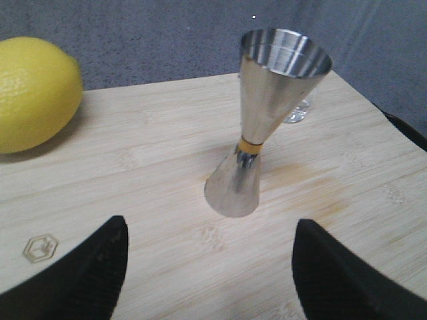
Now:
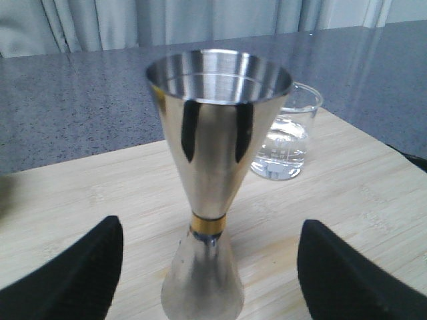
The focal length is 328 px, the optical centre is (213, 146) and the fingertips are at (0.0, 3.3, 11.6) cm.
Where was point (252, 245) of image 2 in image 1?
[265, 166]
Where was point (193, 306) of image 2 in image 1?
[230, 199]
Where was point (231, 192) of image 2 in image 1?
[272, 130]
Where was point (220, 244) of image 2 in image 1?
[255, 162]
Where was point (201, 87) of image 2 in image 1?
[269, 54]
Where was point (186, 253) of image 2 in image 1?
[231, 164]
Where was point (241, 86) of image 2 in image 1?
[295, 59]
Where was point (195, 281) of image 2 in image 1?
[235, 183]
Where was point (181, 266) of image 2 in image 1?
[226, 173]
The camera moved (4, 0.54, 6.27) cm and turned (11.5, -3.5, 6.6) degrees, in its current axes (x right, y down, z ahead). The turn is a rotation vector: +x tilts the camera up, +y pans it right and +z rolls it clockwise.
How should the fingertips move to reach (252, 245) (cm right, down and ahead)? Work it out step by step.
Same point in image 1: (265, 166)
Lens distortion: small
With the camera's turn undone = (265, 166) rotated by (-11.5, 3.5, -6.6) degrees = (294, 227)
Shift in x = 294 - 252 = 42 px
Pixels from centre = 294 - 213 = 81 px
Depth = (focal length * move right - pixels from centre * move ahead) / shift = (328 * 4 - 81 * 6.27) / 42 = (1312 - 507.87) / 42 = 804.13 / 42 = 19.1 cm
Right of the camera = (x - centre x) * depth / focal length = (252 - 213) * 19.1 / 328 = 2.3 cm
Down from the camera = (y - centre y) * depth / focal length = (245 - 146) * 19.1 / 328 = 5.8 cm
Offset = (right, down, depth) - fingertips = (2.3, 5.8, 19.1) - (0.0, 3.3, 11.6) = (2.3, 2.5, 7.5) cm
Would the fingertips close on that exact spot? no
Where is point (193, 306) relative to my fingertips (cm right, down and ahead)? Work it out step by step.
Same point in image 1: (230, 199)
Lens distortion: small
With the camera's turn undone = (230, 199) rotated by (-11.5, 3.5, -6.6) degrees = (262, 266)
Shift in x = 262 - 193 = 69 px
Pixels from centre = 262 - 213 = 49 px
Depth = (focal length * move right - pixels from centre * move ahead) / shift = (328 * 4 - 49 * 6.27) / 69 = (1312 - 307.23) / 69 = 1004.77 / 69 = 14.6 cm
Right of the camera = (x - centre x) * depth / focal length = (193 - 213) * 14.6 / 328 = -0.9 cm
Down from the camera = (y - centre y) * depth / focal length = (306 - 146) * 14.6 / 328 = 7.1 cm
Offset = (right, down, depth) - fingertips = (-0.9, 7.1, 14.6) - (0.0, 3.3, 11.6) = (-0.9, 3.8, 3.0) cm
Would the fingertips close on that exact spot? no
